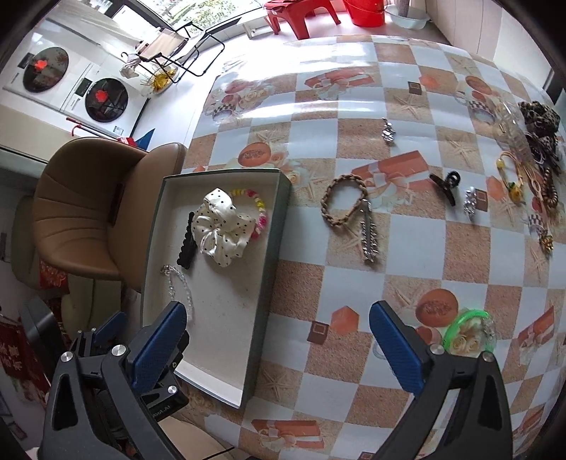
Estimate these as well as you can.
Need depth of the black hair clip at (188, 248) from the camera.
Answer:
~29.7 cm
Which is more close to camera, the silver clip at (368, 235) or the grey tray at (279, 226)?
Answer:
The silver clip
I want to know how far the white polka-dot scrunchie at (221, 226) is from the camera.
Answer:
~23.8 cm
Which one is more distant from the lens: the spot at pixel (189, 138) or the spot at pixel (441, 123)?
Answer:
The spot at pixel (189, 138)
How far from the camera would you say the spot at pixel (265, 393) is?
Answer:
~23.2 cm
